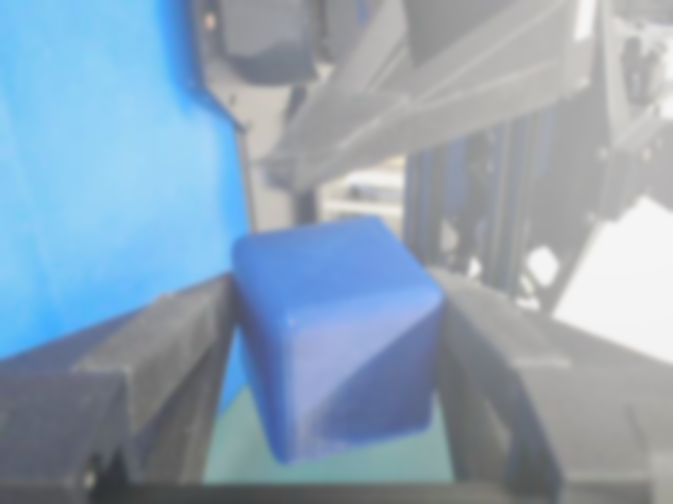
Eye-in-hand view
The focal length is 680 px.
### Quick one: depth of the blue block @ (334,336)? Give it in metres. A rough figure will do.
0.14 meters

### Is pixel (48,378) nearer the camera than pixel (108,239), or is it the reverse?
Pixel (48,378)

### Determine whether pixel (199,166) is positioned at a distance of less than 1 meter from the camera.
Yep

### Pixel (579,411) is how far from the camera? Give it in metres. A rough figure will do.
0.08 meters

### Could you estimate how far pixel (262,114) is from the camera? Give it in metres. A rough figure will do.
0.62 meters

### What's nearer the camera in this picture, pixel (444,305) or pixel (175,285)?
Pixel (444,305)

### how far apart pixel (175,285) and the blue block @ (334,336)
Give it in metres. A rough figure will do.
0.44 meters

